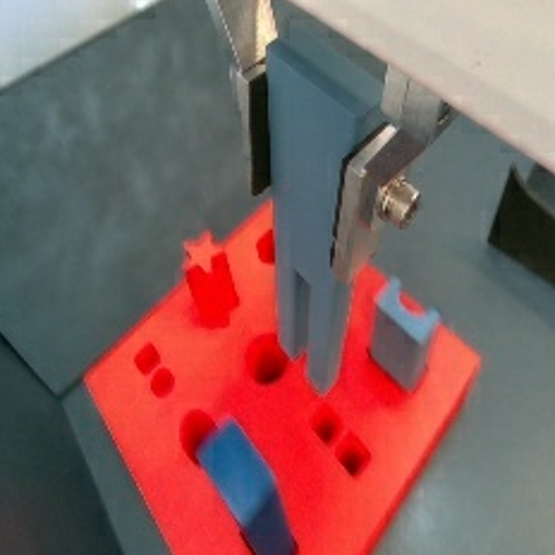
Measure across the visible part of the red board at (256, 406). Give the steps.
Physical span ≈ 23.6 cm
Opposite edges: (146, 316), (391, 516)
Apparent span = √((391 − 146)² + (516 − 316)²) = 316 px
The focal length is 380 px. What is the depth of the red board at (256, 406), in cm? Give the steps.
Depth = focal length × physical span ÷ apparent span = 380 × 23.6 ÷ 316 = 28.4 cm
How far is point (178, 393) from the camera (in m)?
0.300
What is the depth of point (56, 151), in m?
0.365
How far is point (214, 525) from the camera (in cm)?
24.9
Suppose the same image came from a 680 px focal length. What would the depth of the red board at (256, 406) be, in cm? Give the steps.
Depth = focal length × physical span ÷ apparent span = 680 × 23.6 ÷ 316 = 50.8 cm
